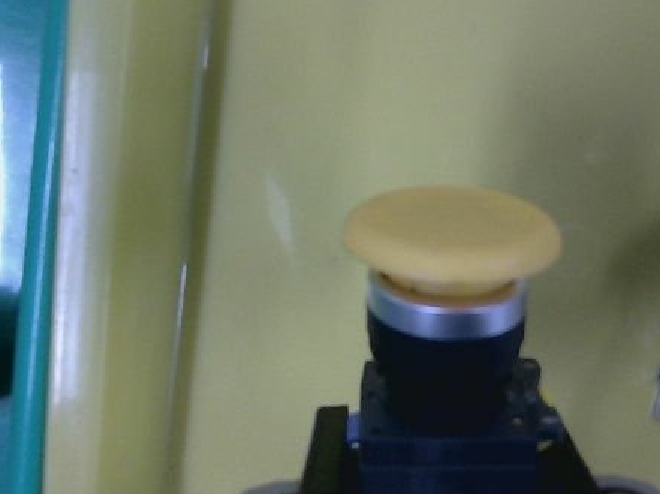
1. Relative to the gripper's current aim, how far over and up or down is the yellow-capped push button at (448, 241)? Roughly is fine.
0 centimeters to the right / 5 centimeters up
